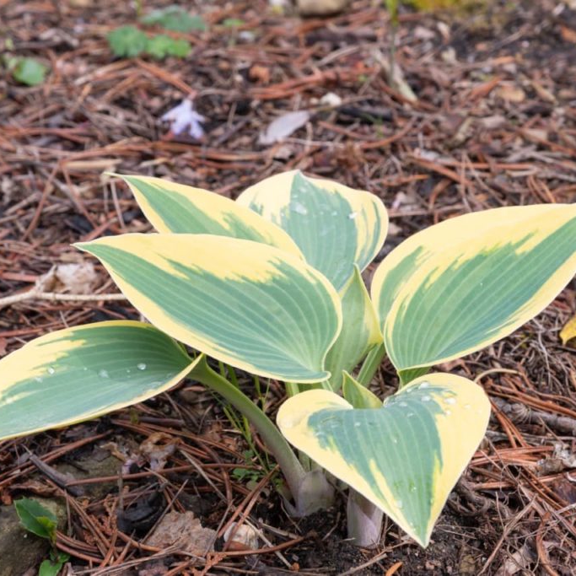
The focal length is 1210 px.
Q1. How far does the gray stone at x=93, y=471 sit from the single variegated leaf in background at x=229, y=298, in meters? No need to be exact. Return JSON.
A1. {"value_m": 0.17}

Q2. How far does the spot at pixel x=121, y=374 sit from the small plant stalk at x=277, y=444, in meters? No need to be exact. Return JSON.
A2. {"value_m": 0.10}

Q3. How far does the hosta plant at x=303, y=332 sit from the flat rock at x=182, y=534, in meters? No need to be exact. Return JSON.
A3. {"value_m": 0.14}

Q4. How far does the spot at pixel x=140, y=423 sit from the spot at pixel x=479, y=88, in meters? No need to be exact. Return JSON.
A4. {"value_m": 0.48}

